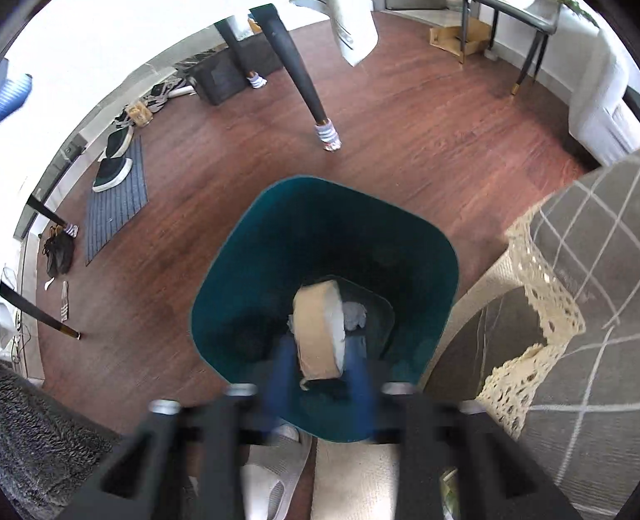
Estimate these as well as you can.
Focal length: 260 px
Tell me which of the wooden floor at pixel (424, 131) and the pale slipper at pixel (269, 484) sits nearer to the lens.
The pale slipper
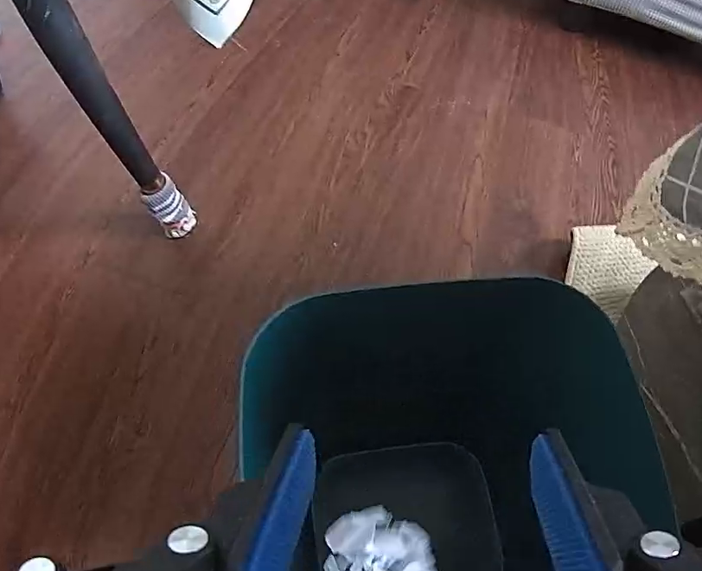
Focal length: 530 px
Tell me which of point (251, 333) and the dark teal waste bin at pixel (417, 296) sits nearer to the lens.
The dark teal waste bin at pixel (417, 296)
